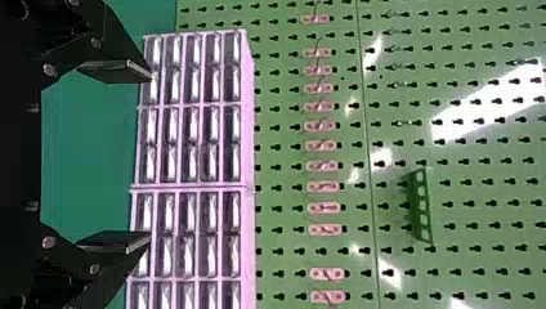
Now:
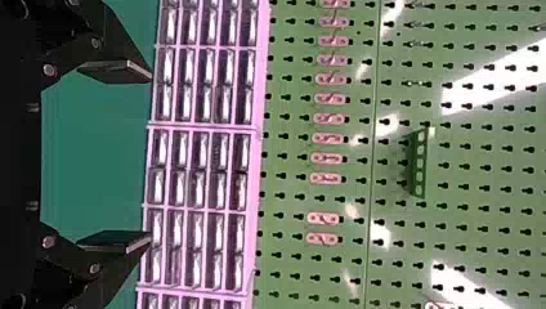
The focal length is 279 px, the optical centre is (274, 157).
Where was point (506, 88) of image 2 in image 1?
[496, 120]
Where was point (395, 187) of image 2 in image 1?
[400, 232]
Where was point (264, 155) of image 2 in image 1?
[258, 209]
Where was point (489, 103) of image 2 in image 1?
[483, 137]
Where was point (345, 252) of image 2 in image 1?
out of view
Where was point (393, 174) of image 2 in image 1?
[396, 219]
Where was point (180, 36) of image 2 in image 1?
[164, 96]
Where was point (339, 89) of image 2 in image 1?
[329, 135]
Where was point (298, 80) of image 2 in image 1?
[286, 129]
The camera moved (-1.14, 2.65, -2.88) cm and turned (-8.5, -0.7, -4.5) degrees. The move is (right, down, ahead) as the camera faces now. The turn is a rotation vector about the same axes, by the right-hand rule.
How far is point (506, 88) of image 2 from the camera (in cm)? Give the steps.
Same point in image 1: (496, 120)
Lens distortion: small
Corrected for the turn = (496, 120) rotated by (8.5, 0.7, 4.5) degrees = (512, 95)
Parallax in y = 95 - 88 = 7 px, too small to triangulate
Depth by eye ≈ 67.9 cm
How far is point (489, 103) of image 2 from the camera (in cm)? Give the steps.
Same point in image 1: (483, 137)
Lens distortion: small
Corrected for the turn = (483, 137) rotated by (8.5, 0.7, 4.5) degrees = (495, 112)
Parallax in y = 112 - 103 = 9 px, too small to triangulate
Depth by eye ≈ 67.6 cm
